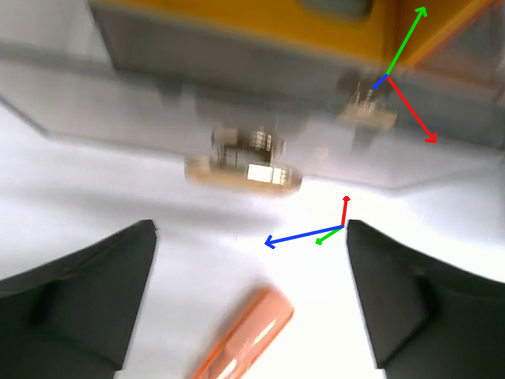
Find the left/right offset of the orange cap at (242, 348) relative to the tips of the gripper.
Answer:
0.006 meters left.
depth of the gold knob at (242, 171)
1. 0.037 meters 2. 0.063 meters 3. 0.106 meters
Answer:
3. 0.106 meters
